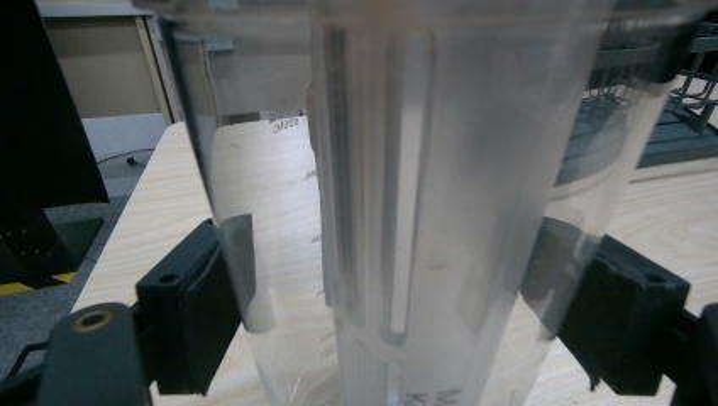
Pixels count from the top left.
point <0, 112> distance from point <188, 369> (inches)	54.4
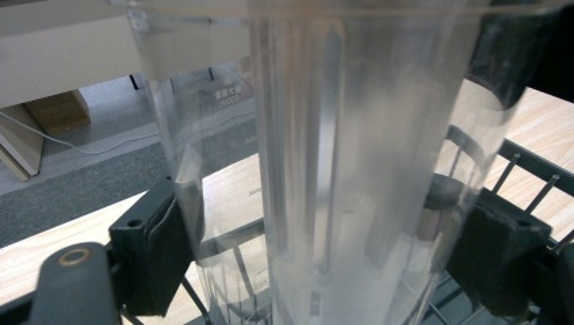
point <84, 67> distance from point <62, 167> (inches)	18.8
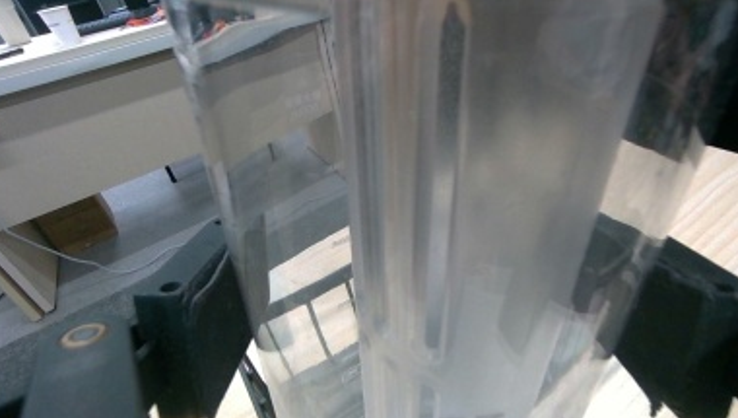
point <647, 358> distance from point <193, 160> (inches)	93.2
